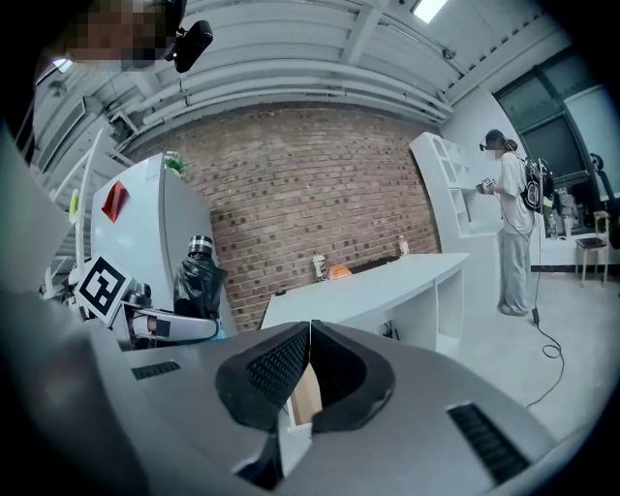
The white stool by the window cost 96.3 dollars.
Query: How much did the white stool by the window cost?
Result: It cost 96.3 dollars.
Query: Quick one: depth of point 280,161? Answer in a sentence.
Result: It's roughly 108.2 centimeters from the lens.
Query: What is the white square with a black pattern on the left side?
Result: It is a printed square marker, like the kind used for camera tracking.
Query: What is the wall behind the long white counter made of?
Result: brick
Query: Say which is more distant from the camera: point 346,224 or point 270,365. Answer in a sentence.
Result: Point 346,224 is the more distant one.
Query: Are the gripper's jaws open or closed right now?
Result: The gripper looks closed, with its tips meeting.
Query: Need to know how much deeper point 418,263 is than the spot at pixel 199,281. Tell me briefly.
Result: Roughly 66.4 centimeters farther from the camera.
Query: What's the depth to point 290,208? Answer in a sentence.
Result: It's roughly 107.8 centimeters from the lens.
